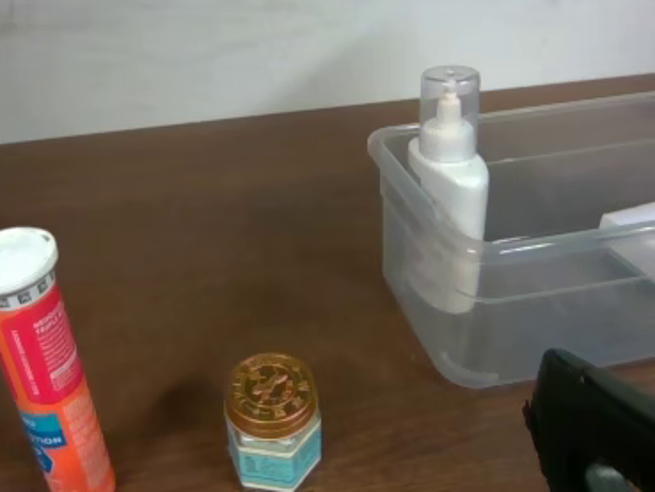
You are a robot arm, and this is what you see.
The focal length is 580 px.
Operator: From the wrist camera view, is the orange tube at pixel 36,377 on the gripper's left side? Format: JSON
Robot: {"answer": true}
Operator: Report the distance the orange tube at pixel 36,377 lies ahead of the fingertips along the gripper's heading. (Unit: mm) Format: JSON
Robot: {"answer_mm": 86}
